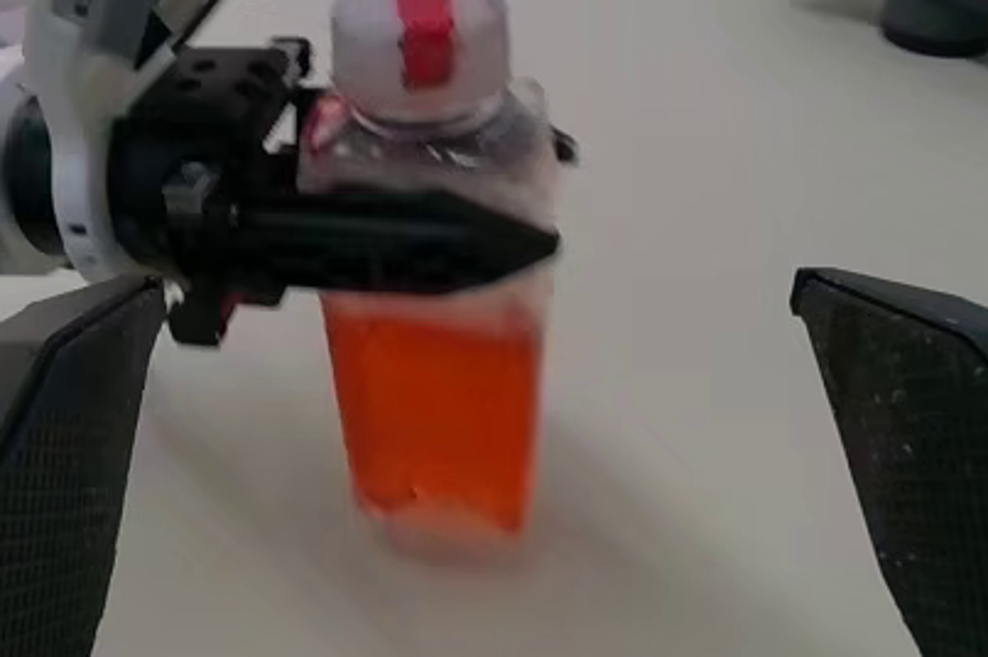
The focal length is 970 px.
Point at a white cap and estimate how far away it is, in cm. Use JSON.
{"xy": [422, 47], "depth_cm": 20.4}
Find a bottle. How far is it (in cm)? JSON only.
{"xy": [427, 109], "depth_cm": 21.3}
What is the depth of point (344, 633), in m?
0.283
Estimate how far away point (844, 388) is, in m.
0.094
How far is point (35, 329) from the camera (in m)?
0.080
